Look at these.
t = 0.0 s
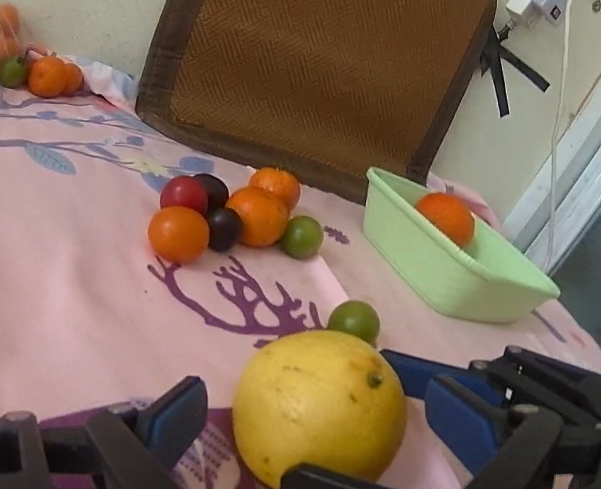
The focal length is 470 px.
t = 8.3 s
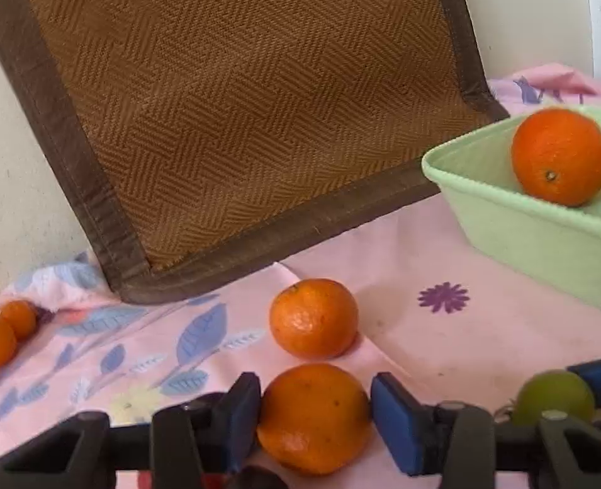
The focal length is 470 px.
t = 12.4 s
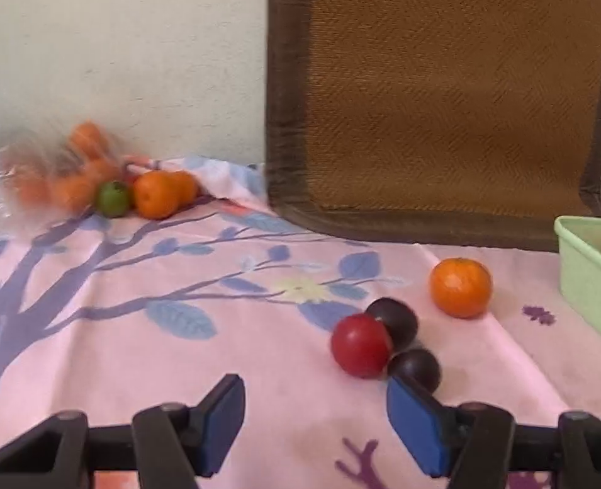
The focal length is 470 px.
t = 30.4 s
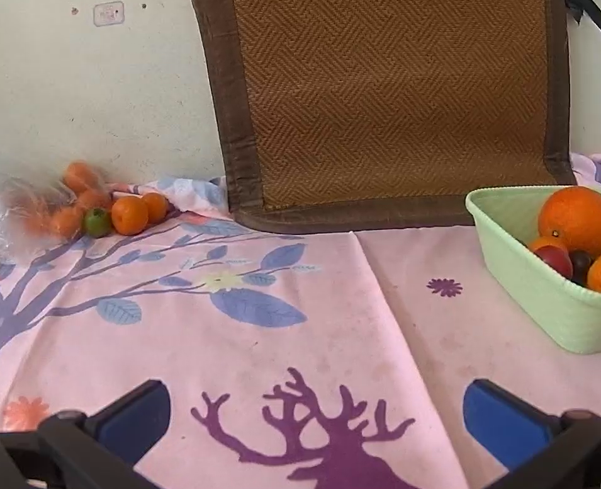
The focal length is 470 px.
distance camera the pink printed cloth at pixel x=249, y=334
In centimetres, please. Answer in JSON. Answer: {"result_cm": 28.5}
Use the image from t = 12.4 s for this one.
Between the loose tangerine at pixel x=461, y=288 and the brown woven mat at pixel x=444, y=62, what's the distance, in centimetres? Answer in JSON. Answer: {"result_cm": 24.2}
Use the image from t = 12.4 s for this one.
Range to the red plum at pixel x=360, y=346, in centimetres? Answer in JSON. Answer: {"result_cm": 20.7}
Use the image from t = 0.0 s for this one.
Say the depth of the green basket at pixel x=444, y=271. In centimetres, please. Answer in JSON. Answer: {"result_cm": 33.6}
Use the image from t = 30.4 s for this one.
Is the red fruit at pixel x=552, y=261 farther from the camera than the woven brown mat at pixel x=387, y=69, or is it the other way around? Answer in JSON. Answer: {"result": "woven brown mat"}
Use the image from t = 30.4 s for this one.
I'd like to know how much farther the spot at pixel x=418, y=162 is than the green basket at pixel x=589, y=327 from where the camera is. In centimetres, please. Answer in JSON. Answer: {"result_cm": 25.7}
